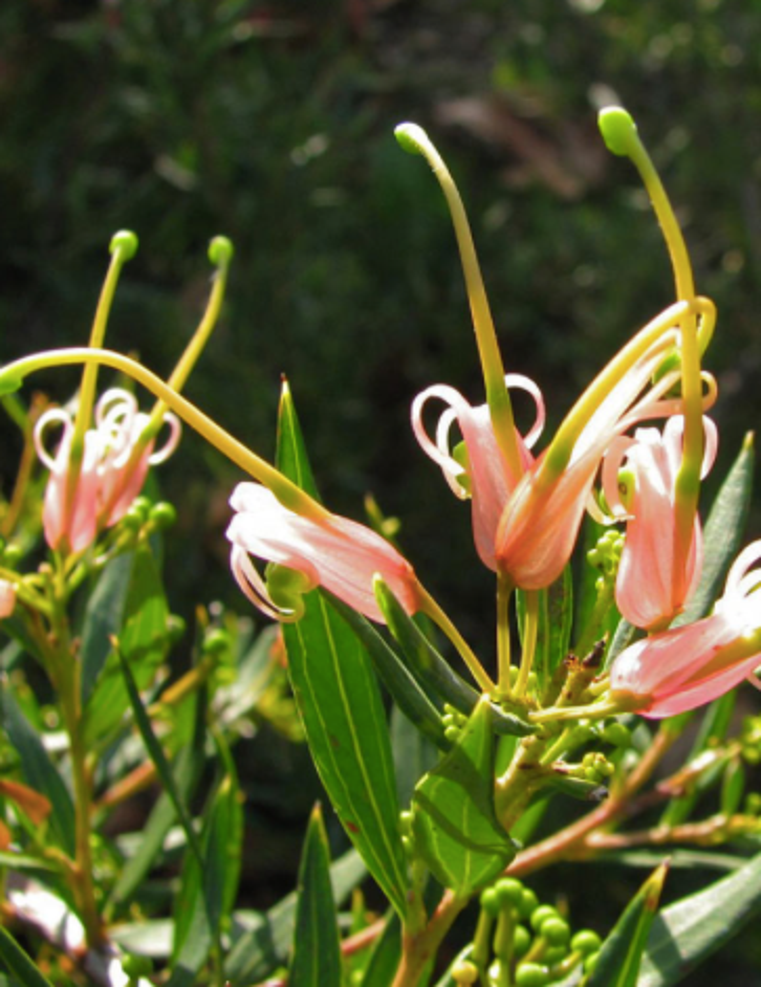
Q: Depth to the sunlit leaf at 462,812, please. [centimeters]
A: 12.2 centimeters
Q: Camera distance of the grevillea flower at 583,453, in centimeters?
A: 12.3 centimeters
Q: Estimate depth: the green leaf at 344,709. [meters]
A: 0.143 meters
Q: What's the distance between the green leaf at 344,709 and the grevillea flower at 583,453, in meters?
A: 0.032 meters
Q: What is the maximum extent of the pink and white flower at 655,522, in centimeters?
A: 1.4 centimeters
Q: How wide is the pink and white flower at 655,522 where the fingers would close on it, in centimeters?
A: 0.6 centimeters
